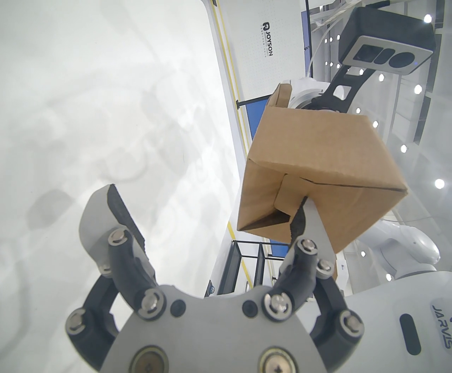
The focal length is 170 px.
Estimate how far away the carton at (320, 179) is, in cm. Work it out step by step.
True span ≈ 8.2 cm
Opposite edges: (248, 154), (395, 205)
Span in pixels = √((395 − 248)² + (205 − 154)²) = 156 px
Depth = focal length × true span ÷ span in pixels = 170 × 8.2 ÷ 156 = 8.9 cm
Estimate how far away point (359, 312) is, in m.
0.34
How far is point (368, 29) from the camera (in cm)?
11.0
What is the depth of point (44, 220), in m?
0.13
